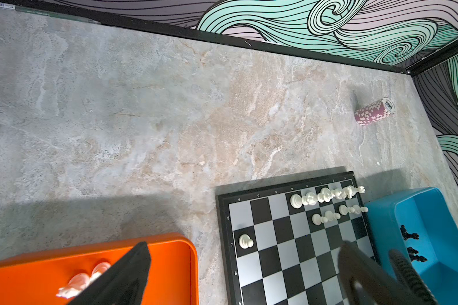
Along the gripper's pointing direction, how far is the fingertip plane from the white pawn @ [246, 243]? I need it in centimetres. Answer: Projected onto the approach axis, the distance from the fingertips to the white pawn @ [246, 243] comes to 11.3 centimetres.
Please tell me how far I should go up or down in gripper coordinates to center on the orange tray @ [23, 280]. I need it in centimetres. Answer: The up/down move of the end effector in its own frame that lines it up with the orange tray @ [23, 280] is 11.3 centimetres down.
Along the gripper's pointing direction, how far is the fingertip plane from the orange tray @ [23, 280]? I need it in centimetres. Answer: Projected onto the approach axis, the distance from the fingertips to the orange tray @ [23, 280] comes to 5.2 centimetres.
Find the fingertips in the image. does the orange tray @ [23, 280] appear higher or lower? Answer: In the image, the orange tray @ [23, 280] appears lower than the fingertips.
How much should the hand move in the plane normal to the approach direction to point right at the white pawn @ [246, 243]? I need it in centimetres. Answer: The in-plane displacement from the gripper axis to the white pawn @ [246, 243] amounts to 0.6 centimetres right and 14.7 centimetres down.
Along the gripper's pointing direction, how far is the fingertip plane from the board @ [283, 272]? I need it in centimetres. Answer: Projected onto the approach axis, the distance from the fingertips to the board @ [283, 272] comes to 10.6 centimetres.
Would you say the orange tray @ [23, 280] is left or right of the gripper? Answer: The side of the gripper that the orange tray @ [23, 280] is on is the left.
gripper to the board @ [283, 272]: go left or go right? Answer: To bring the tool in line with the board @ [283, 272], nudge it right.
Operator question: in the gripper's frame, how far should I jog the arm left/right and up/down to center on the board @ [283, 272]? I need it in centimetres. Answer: The sideways and vertical offset from the gripper's axis to the board @ [283, 272] is 5.8 centimetres right and 19.5 centimetres down.
